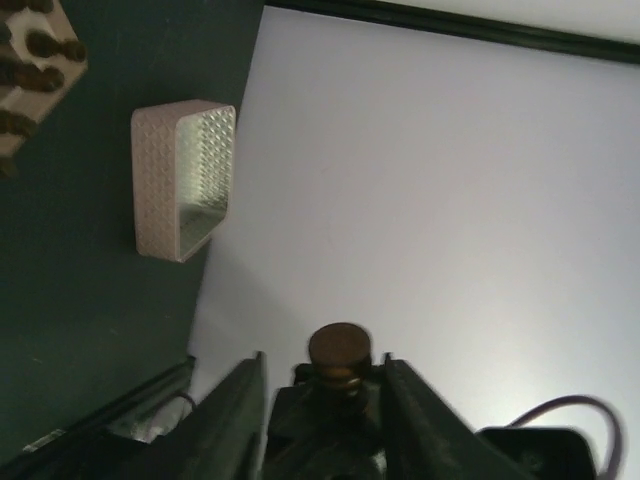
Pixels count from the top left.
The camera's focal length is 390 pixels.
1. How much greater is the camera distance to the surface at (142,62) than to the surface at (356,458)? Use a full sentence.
The depth gap between the surface at (356,458) and the farther surface at (142,62) is 30.5 cm.
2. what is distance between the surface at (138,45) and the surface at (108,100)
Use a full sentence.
The surface at (138,45) and the surface at (108,100) are 7.1 cm apart.
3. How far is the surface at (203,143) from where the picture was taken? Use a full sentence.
From the lens, the surface at (203,143) is about 56.4 cm away.
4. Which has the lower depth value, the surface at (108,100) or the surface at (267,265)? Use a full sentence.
Between the surface at (108,100) and the surface at (267,265), the one more in the foreground is the surface at (108,100).
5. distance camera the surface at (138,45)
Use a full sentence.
The surface at (138,45) is at a depth of 38.6 cm.
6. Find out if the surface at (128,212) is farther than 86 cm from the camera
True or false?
False
